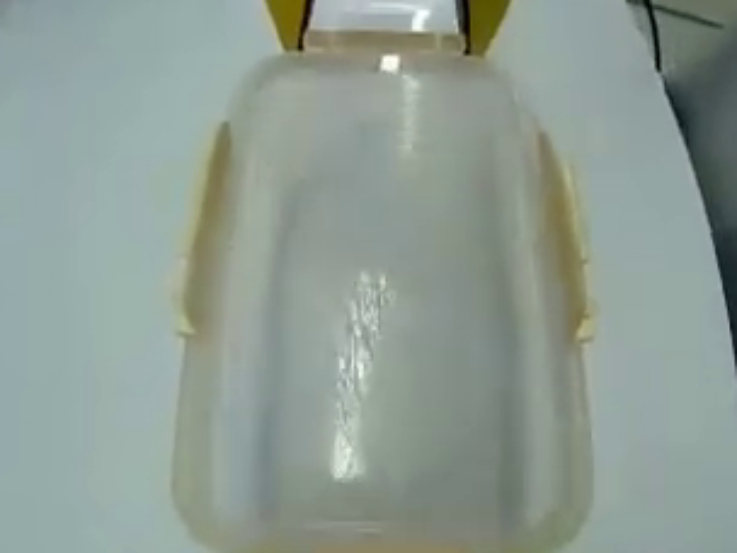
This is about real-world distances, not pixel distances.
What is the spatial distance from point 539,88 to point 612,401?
19.9 centimetres

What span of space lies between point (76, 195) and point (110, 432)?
152 millimetres

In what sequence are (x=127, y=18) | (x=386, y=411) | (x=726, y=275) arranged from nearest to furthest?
(x=386, y=411) < (x=726, y=275) < (x=127, y=18)

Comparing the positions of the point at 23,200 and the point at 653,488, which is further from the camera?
the point at 23,200

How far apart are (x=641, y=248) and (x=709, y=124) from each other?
13.1 centimetres

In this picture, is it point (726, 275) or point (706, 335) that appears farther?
point (726, 275)

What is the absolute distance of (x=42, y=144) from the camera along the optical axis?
30.3cm

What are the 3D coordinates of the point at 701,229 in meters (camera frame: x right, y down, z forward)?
(0.190, -0.032, 0.249)

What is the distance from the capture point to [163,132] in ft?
0.965

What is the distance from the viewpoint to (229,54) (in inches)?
12.88

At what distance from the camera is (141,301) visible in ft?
0.784

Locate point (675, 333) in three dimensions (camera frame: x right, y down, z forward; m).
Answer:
(0.151, 0.025, 0.220)

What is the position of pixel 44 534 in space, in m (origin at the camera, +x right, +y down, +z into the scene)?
(-0.156, 0.118, 0.185)

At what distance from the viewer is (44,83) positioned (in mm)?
339

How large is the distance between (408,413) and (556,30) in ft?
1.018

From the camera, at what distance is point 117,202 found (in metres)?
0.270

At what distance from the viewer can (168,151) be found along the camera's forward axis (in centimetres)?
28.5

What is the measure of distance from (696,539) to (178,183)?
322mm

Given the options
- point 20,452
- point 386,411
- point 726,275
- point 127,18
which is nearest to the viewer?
point 386,411

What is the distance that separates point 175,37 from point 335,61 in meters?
0.227

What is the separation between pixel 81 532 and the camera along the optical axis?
187 millimetres

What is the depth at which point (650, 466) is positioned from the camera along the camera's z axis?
0.191m

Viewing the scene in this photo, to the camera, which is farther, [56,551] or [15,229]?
[15,229]
